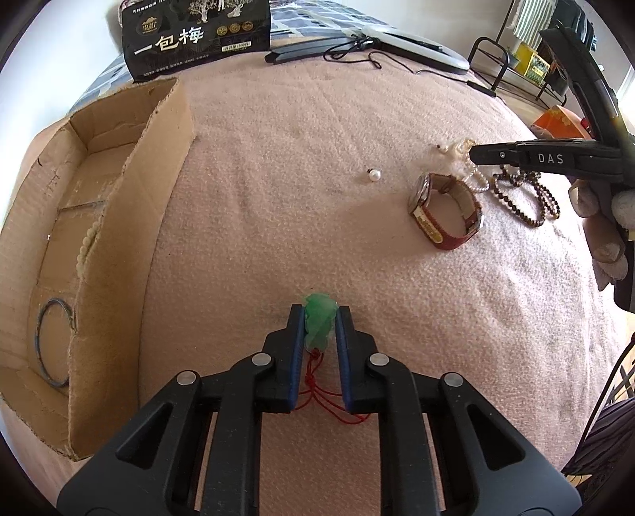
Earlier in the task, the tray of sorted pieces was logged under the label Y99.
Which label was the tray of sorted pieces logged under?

Label Y99

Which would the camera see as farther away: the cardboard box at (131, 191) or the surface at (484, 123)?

The surface at (484, 123) is the farther one.

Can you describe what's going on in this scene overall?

A black two-fingered gripper is holding a green pendant on a red cord above a pink, towel-like cloth. An open cardboard box sits on the left, while a red and gold bracelet and some beaded strands lie toward the right. A second black gripper device, held by a gloved hand, reaches in from the right.

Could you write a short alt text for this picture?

A robot gripper works over a pink cloth scattered with jewelry, beside an open cardboard container.

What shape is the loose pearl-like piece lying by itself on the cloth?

It is round, like a little ball.

